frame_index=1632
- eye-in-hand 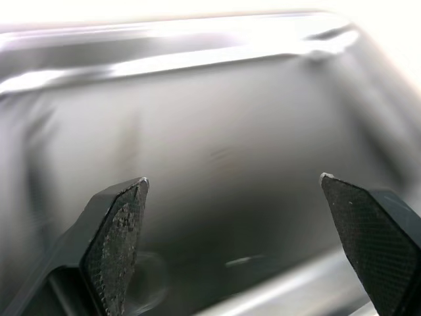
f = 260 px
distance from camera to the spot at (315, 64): 0.281 m.
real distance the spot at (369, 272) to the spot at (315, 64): 0.256 m.
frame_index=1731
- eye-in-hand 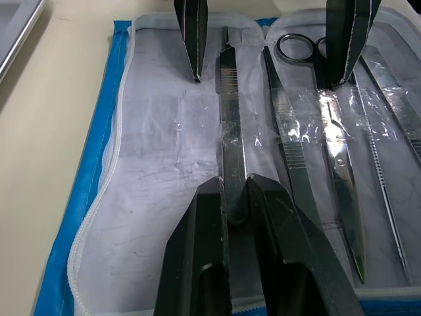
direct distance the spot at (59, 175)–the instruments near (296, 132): 0.108 m.
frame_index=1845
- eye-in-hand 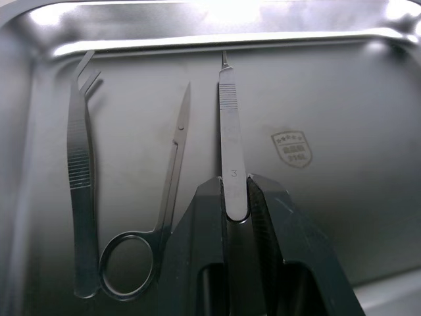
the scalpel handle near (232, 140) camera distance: 0.110 m.
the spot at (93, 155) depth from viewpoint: 0.125 m.
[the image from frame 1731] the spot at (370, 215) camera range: 0.098 m.
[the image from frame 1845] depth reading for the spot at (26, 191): 0.106 m.
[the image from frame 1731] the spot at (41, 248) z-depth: 0.100 m.
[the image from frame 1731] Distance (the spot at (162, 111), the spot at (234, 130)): 0.037 m.
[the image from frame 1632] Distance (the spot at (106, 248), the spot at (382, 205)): 0.074 m.
